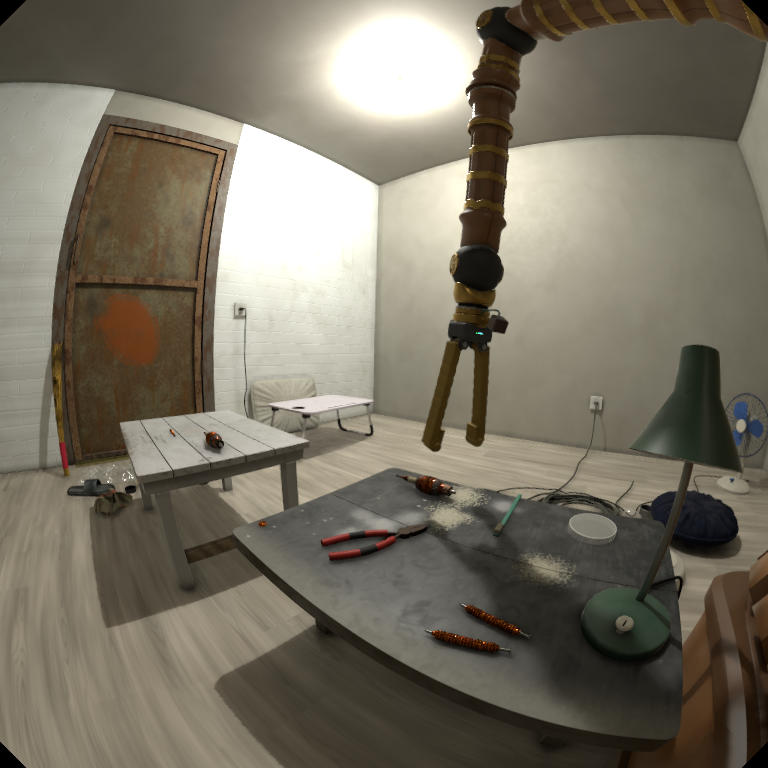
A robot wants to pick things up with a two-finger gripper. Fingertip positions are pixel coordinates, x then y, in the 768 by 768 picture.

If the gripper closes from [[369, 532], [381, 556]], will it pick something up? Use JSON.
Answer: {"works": true}

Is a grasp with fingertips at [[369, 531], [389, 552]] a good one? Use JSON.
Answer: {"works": true}

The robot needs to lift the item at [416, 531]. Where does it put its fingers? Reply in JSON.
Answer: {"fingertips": [[367, 528], [396, 553]]}

